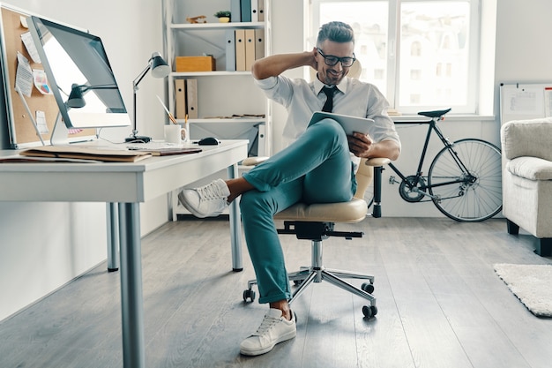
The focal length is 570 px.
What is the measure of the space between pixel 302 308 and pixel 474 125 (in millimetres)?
2571

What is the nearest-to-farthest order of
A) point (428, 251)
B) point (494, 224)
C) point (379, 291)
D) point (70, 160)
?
point (70, 160) → point (379, 291) → point (428, 251) → point (494, 224)

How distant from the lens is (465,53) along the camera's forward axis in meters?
4.47

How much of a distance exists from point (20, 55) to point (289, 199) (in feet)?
3.81

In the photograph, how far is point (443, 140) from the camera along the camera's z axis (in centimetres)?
413

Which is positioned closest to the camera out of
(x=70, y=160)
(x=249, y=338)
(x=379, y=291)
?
(x=70, y=160)

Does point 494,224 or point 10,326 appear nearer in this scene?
point 10,326

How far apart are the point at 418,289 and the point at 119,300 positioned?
126 cm

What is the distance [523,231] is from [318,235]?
2.19m

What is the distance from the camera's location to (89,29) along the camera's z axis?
2.86 meters

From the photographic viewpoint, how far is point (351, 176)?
7.13ft

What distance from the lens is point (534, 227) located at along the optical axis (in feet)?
10.0

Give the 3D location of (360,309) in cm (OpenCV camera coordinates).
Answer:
(33, 49, 221)

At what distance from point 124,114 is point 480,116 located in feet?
9.30

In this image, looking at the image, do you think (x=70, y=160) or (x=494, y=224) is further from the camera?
(x=494, y=224)

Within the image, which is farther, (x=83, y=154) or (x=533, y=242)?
(x=533, y=242)

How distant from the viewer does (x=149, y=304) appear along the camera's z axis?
90.4 inches

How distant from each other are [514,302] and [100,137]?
80.9 inches

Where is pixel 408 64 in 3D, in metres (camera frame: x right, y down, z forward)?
(1.05, -0.94, 4.51)

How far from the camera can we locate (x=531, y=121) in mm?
3408

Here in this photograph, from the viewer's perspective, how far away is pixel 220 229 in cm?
382

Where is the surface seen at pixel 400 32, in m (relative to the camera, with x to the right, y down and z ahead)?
(0.98, -1.19, 4.46)

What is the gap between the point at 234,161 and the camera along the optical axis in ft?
8.03
